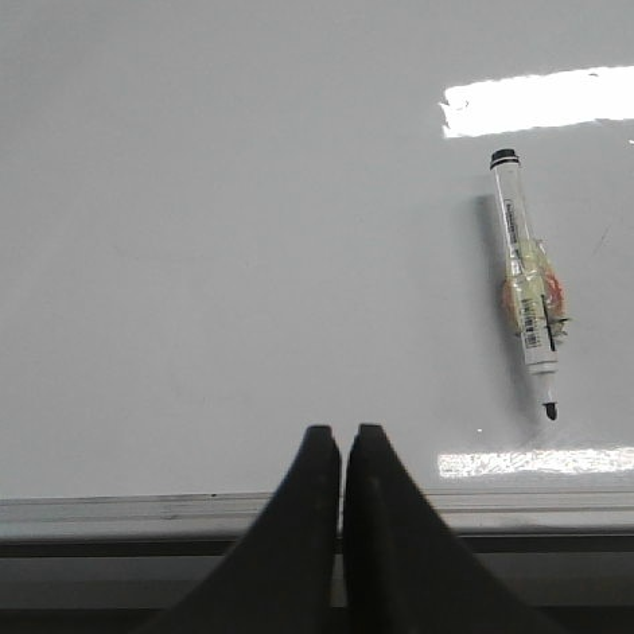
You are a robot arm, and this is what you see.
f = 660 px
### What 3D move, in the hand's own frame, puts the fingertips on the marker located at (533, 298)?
Right 9.4 centimetres; down 4.6 centimetres; forward 19.8 centimetres

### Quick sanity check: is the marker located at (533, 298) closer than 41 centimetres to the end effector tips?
Yes

